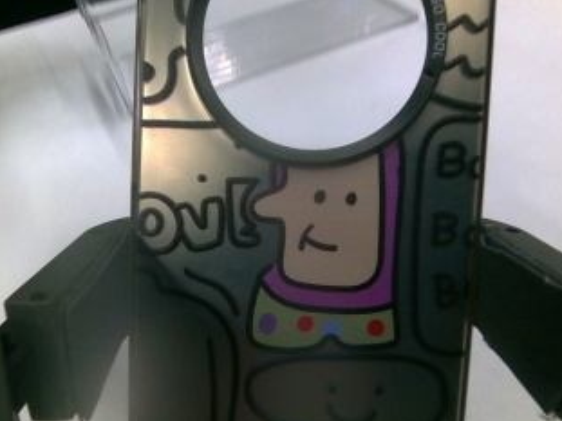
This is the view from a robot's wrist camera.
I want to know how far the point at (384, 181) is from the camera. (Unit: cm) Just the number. 8
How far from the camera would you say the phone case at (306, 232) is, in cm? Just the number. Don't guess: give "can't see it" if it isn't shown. 8
